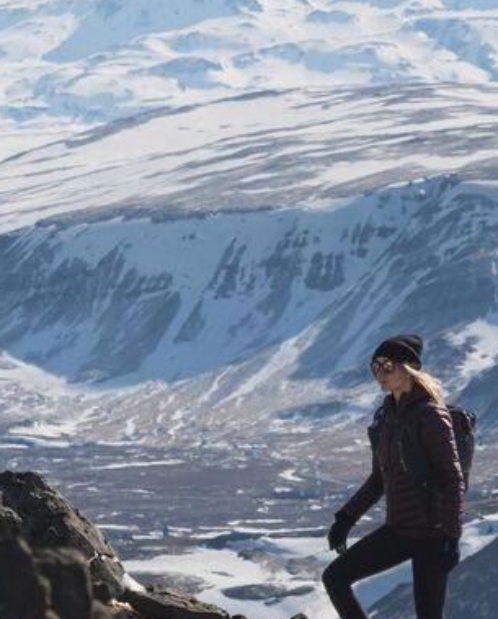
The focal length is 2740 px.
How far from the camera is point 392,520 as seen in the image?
22844 mm

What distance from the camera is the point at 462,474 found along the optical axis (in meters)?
23.1

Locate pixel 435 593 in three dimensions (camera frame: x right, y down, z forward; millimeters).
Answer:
(1579, 2412, 23166)

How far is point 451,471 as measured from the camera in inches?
891

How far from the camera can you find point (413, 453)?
22703 millimetres

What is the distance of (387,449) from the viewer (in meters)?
22.9

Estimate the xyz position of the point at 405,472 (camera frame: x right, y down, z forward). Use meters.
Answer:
(1.31, 1.36, 22.81)

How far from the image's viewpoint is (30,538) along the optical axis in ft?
89.4

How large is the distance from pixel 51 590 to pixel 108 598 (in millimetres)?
3858

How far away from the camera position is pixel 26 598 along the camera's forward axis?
64.3 ft

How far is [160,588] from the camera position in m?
28.4

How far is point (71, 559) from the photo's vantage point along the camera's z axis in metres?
20.3

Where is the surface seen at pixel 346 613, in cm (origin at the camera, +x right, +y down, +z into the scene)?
(87, 271, 2438)
